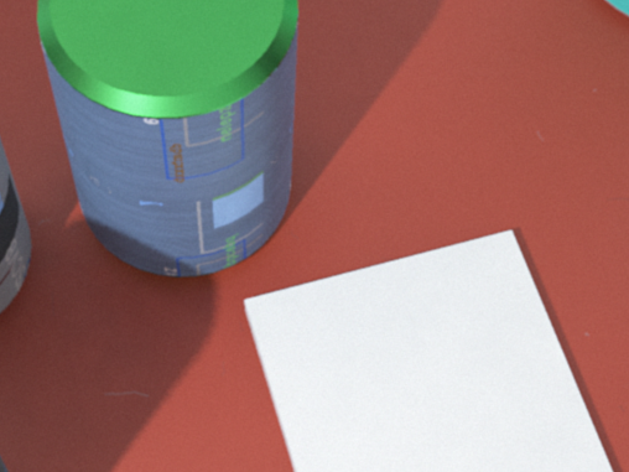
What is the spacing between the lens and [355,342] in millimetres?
450

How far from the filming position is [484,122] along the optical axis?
498 mm

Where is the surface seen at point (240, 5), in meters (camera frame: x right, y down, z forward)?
(-0.021, -0.065, 0.383)

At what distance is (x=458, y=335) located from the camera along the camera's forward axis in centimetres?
45.2

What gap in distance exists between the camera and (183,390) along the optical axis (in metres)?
0.448

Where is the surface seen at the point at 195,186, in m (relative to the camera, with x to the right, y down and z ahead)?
(-0.035, -0.015, 0.407)

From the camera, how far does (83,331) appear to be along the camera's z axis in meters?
0.456

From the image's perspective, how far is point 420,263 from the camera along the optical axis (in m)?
0.464

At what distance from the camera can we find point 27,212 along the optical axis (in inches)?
18.70

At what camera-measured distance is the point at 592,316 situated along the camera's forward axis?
46.5 centimetres

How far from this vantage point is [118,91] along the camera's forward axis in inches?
14.55

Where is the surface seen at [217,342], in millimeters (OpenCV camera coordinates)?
(-32, 35, 456)
